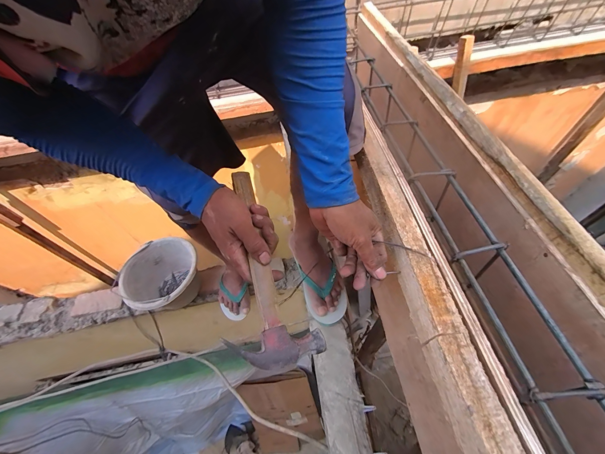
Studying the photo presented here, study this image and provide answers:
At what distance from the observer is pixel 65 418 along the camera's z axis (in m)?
1.668

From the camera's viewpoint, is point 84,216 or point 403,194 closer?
point 403,194

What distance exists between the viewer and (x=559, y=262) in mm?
345

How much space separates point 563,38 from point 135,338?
2805mm

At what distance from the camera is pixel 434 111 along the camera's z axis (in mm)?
574

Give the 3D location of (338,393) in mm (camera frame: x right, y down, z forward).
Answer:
(79, 364, 570)

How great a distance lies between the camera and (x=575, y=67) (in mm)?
1451

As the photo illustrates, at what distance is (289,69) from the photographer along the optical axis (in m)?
0.291

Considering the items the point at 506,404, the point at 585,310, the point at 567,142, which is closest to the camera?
the point at 506,404

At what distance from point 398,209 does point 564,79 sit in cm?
198.7

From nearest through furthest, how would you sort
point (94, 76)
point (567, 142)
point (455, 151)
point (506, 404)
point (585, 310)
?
point (506, 404), point (585, 310), point (94, 76), point (455, 151), point (567, 142)

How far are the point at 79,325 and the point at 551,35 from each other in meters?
2.469

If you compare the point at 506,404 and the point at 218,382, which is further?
the point at 218,382

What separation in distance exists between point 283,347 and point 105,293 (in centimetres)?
101.4

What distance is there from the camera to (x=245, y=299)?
0.950 m

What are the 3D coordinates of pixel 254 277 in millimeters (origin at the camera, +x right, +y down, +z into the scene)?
(-63, 66, 342)

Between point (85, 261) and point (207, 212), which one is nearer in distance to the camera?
point (207, 212)

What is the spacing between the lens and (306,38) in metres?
0.271

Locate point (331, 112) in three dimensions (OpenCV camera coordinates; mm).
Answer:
(35, -135, 308)

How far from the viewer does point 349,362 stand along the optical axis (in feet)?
1.981

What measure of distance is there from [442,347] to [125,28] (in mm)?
452

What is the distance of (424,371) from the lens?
41.6cm

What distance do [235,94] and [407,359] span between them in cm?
119.4
